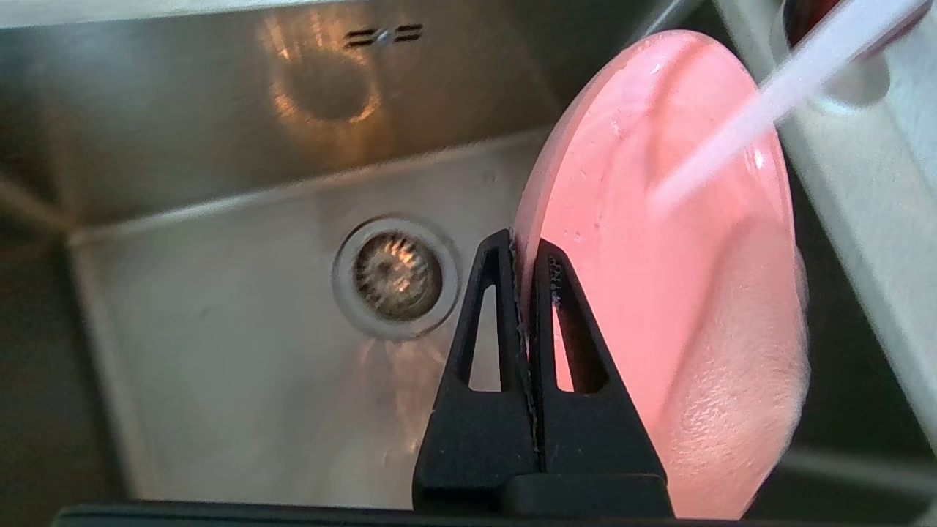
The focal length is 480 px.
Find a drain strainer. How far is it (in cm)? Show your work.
Location: (395, 273)
Edge pixels: (332, 278), (458, 278)
Apparent size = 458 - 332 = 126 px
True size ≈ 11.6 cm
Depth = focal length * true size / apparent size = 480 * 11.6 / 126 = 44.2 cm
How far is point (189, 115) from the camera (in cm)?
30.4
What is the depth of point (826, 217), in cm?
33.7
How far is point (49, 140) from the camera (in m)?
0.275
